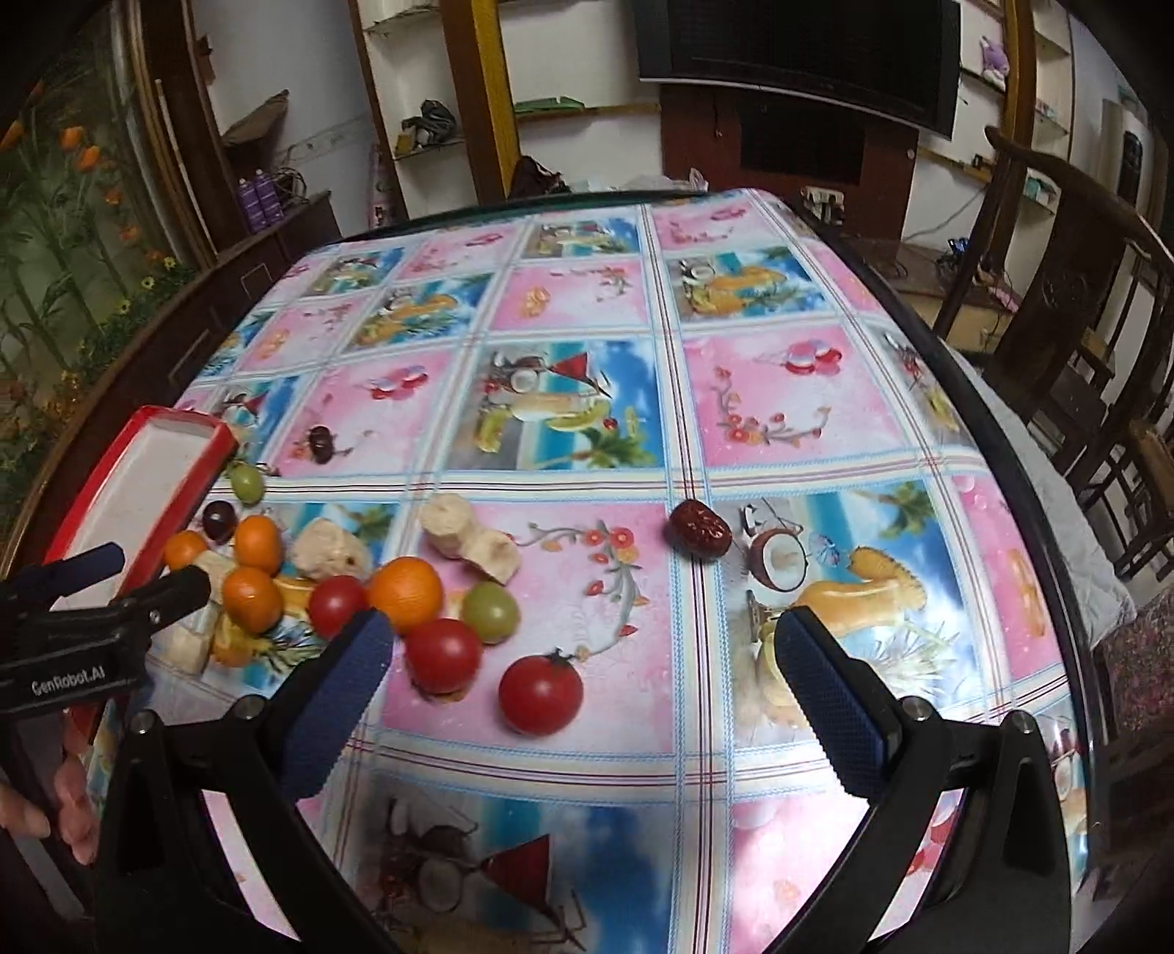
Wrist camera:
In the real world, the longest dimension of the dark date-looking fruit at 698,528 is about 3.0 cm.
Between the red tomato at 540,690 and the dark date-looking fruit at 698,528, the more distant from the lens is the dark date-looking fruit.
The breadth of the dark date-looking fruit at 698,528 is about 2.1 cm.
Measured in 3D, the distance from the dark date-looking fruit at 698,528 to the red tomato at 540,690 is 9.7 cm.
